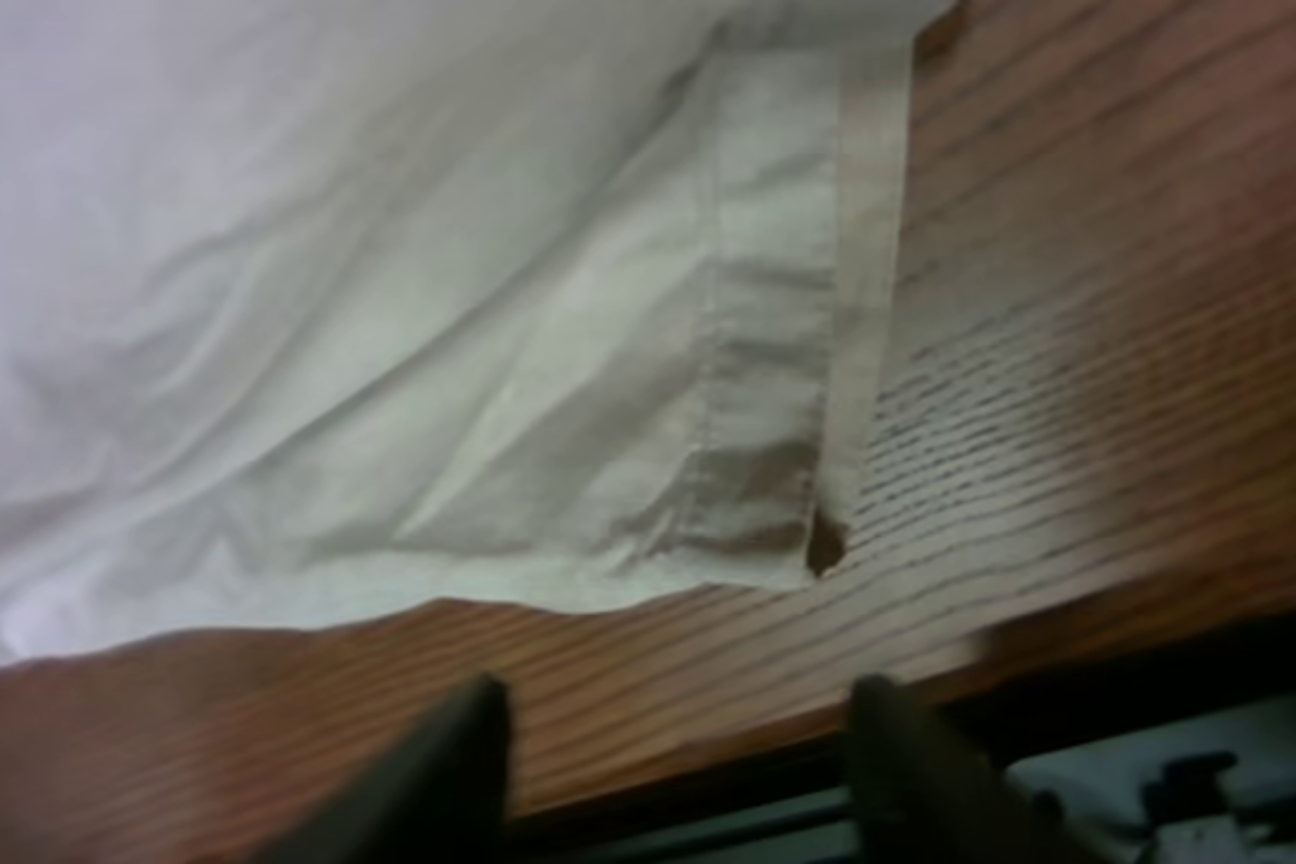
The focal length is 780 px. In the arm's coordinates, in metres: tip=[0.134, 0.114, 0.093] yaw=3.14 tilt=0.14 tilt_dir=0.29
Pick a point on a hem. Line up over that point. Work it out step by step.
Hem: at (754, 433)
Spot straight below the gripper: (732, 406)
Offset right in the image ~ 0.005 m
Offset up in the image ~ -0.004 m
Image right, in the arm's axes = (cos(yaw), sin(yaw)) = (cos(3.14), sin(3.14)) = (-1.000, 0.002)
Image up, in the arm's axes = (-sin(yaw), cos(yaw)) = (-0.002, -1.000)
Move = offset right * image right + offset up * image up = 0.005 * (-1.000, 0.002) + (-0.004) * (-0.002, -1.000) = (-0.005, 0.004) m
New position = tip + move = (0.134, 0.114) + (-0.005, 0.004) = (0.129, 0.118) m
Distance to move = sqrt((-0.005)**2 + 0.004**2) = 0.006 m
Already lined up (within 0.02 m)? 0.006 < 0.02, so yes
